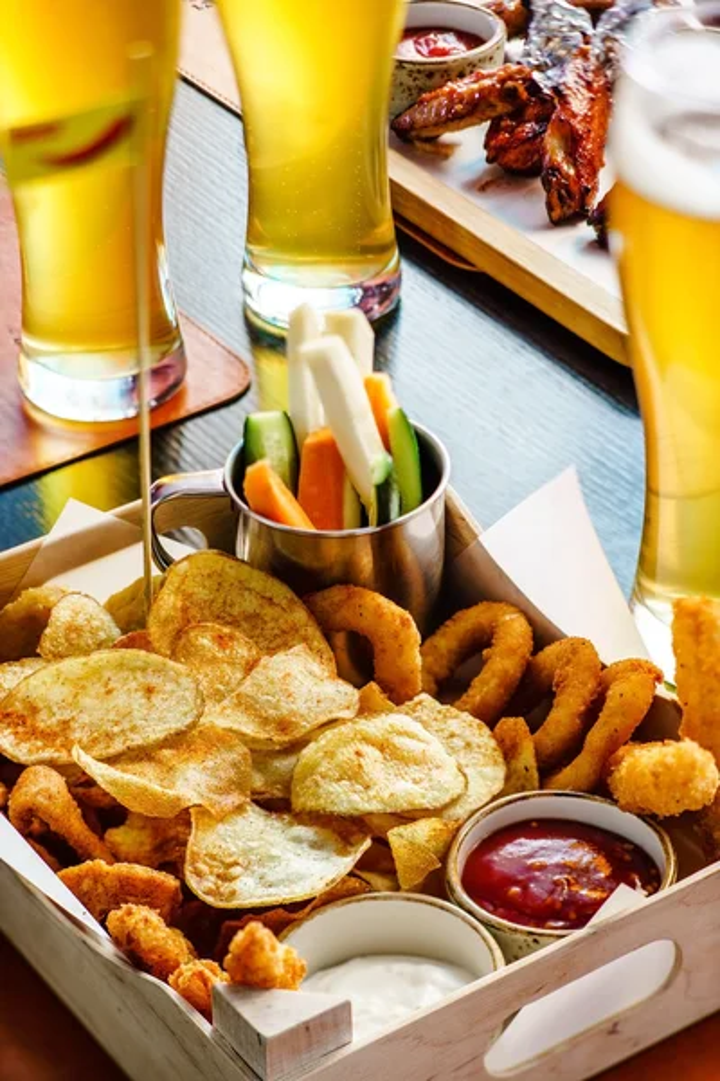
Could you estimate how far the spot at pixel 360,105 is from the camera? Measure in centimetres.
106.3cm.
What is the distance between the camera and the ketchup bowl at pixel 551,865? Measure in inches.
32.9in.
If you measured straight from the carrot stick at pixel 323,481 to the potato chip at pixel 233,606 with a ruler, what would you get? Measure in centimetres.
5.5cm.
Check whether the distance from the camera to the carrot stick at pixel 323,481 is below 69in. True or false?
True.
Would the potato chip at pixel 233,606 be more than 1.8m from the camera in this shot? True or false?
False.
